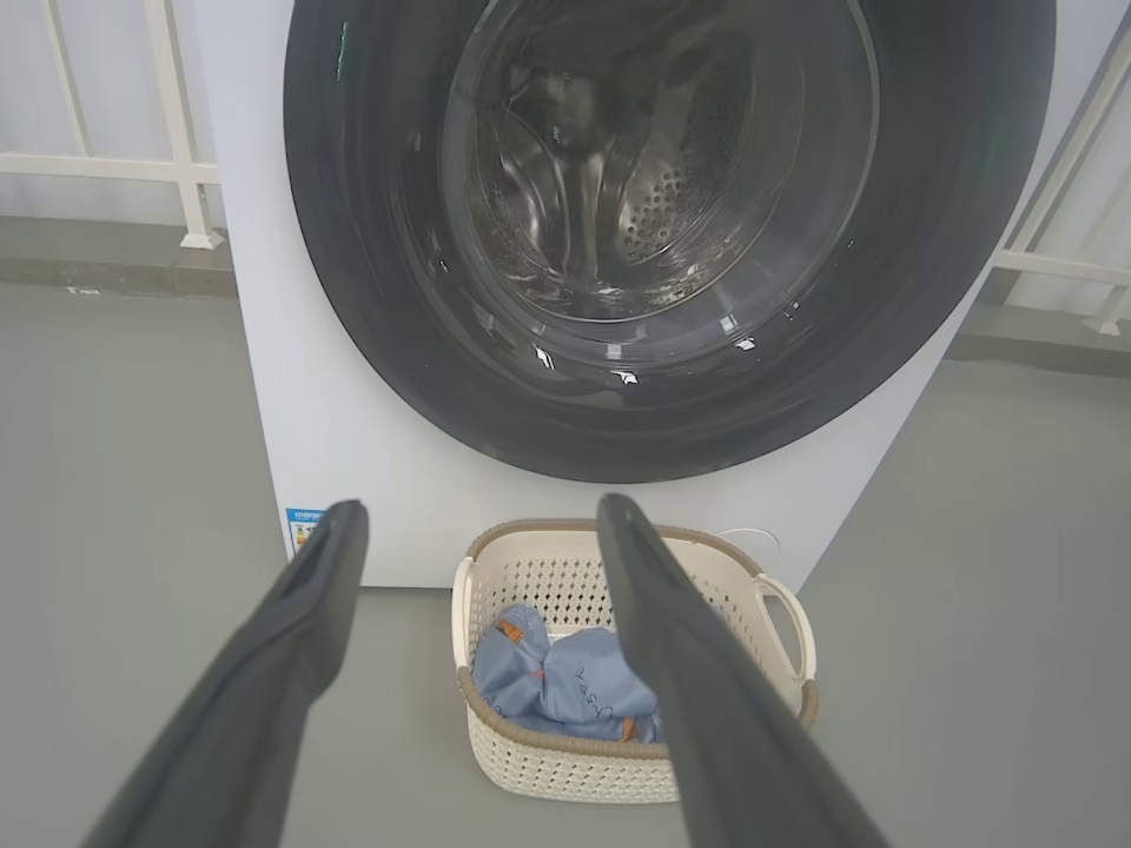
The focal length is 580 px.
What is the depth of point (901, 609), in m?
0.67
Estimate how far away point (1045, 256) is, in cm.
127.0
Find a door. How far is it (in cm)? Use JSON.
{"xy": [947, 237], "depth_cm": 38.3}
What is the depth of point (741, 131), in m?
0.41
